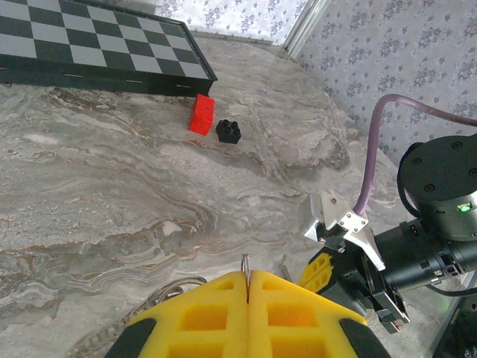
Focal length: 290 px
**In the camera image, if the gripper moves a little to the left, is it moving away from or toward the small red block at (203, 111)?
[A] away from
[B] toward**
B

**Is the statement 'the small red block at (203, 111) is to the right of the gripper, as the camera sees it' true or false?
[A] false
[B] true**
A

